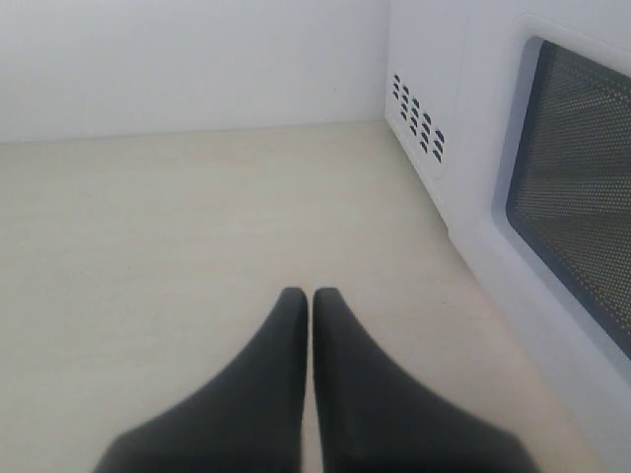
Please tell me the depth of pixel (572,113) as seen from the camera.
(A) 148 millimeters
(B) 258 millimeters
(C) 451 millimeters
B
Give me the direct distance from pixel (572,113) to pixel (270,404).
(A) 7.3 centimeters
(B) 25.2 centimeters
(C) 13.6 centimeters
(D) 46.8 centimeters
B
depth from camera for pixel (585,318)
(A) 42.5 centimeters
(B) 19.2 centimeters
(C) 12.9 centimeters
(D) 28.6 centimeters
D
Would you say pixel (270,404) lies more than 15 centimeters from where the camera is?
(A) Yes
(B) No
B
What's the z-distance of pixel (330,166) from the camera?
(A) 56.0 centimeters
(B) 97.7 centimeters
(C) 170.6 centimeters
A
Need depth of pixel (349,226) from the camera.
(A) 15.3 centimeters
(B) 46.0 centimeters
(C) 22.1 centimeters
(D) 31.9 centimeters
B
